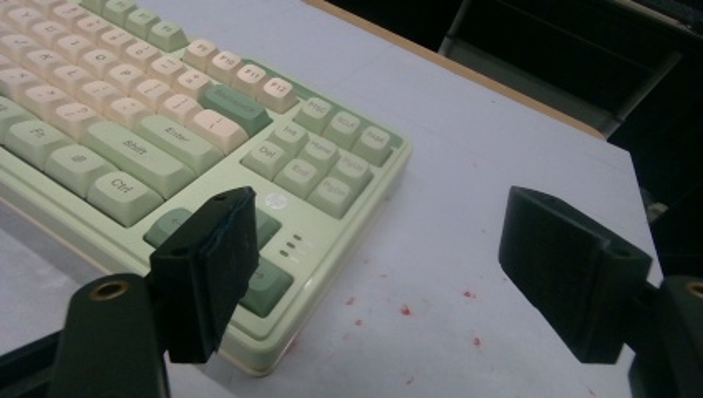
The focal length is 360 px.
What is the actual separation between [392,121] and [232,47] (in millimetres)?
154

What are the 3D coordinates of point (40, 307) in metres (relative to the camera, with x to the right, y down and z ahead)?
(-0.114, 0.040, 0.132)

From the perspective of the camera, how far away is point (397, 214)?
0.724ft

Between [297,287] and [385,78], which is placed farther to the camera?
[385,78]

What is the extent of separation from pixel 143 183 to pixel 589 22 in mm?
1636

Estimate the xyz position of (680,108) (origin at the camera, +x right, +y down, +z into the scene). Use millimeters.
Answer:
(1193, -326, 1295)

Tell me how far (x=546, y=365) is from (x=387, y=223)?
10.7 centimetres

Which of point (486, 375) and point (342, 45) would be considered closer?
point (486, 375)

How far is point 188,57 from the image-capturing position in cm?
21.7

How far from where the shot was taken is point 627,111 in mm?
1357

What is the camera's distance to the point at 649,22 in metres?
1.217

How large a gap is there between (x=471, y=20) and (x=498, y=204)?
4.893 ft

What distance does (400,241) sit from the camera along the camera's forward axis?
20.6 centimetres

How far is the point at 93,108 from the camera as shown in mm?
175

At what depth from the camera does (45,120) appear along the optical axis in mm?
163

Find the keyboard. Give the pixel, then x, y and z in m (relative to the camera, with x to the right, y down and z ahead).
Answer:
(166, 141), at (-0.085, -0.026, 0.166)

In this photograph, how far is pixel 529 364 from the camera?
0.571 feet

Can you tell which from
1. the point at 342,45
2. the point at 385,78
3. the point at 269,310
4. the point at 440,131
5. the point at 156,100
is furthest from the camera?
the point at 342,45
